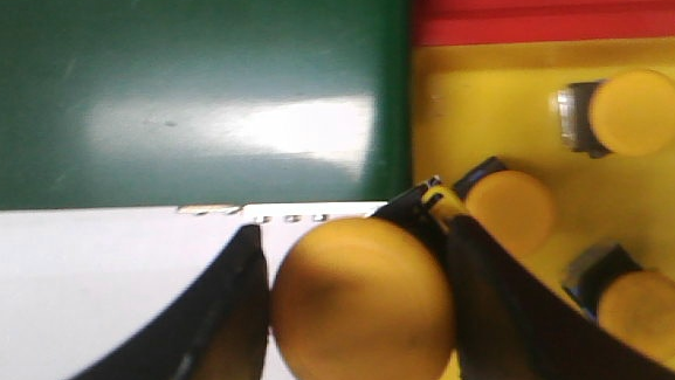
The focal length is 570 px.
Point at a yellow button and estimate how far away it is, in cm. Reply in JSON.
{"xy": [638, 105], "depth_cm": 24.2}
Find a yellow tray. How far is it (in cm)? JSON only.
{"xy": [484, 104], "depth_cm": 32.3}
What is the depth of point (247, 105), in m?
0.272
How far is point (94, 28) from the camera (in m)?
0.283
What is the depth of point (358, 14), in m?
0.267
